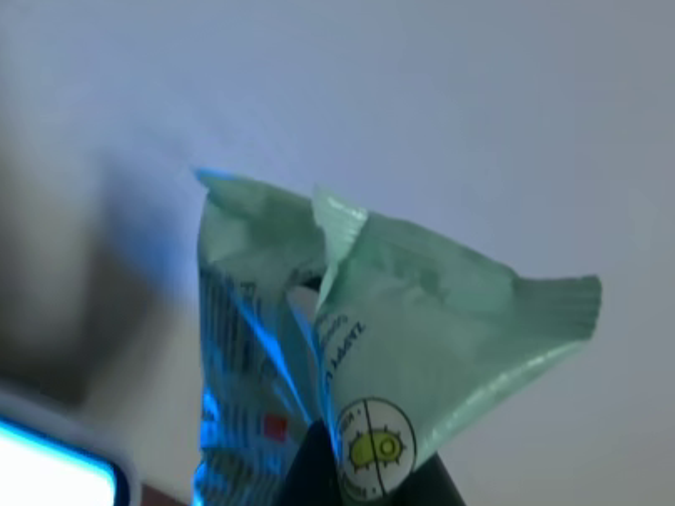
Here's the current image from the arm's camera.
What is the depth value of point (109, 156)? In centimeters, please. Roughly 17.7 centimeters from the viewpoint.
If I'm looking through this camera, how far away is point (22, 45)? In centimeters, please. Maybe 15.4 centimeters.
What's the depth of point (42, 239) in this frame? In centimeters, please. It's roughly 19.9 centimeters from the lens.
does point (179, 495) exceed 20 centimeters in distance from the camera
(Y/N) Y
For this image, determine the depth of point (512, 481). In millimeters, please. Somewhere near 328 millimeters.
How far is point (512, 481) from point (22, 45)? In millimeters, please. It comes to 329 millimeters.
